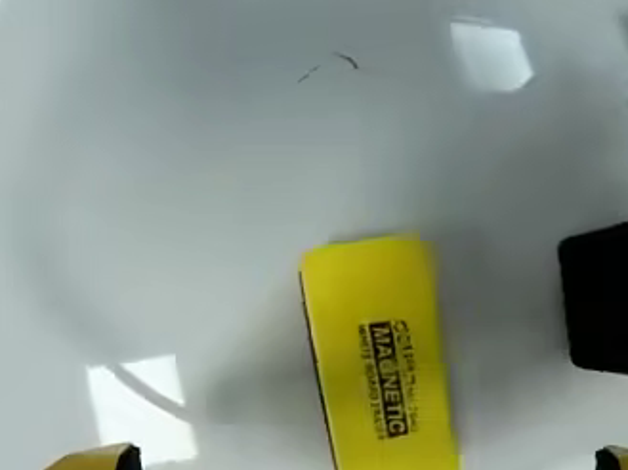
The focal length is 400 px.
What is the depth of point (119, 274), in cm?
15.6
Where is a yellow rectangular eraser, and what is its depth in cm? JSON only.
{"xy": [369, 289], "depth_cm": 15.0}
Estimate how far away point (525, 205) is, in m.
0.194
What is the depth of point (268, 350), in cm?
16.7
